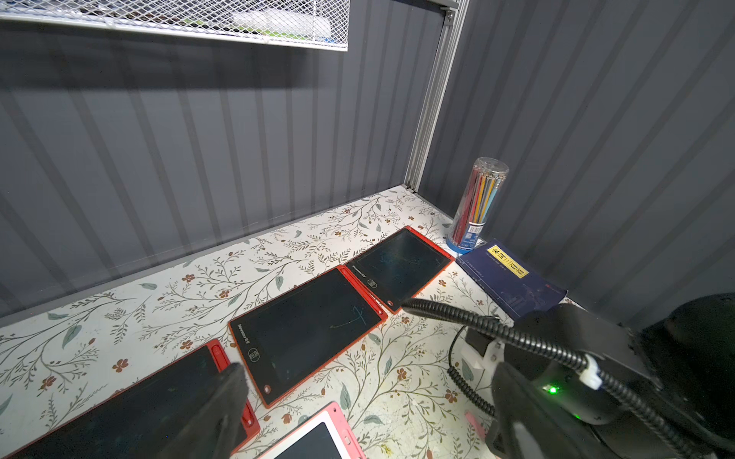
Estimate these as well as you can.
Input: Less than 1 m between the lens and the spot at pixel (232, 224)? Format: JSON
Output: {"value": true}
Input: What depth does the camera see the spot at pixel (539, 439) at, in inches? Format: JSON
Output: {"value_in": 2.8}
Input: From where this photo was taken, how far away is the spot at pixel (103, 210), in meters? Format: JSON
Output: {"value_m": 0.395}
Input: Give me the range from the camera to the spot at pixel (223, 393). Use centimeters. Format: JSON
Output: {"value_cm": 8.1}
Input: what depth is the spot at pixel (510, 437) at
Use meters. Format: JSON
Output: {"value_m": 0.083}
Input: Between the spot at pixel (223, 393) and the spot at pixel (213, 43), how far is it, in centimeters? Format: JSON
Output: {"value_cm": 45.8}
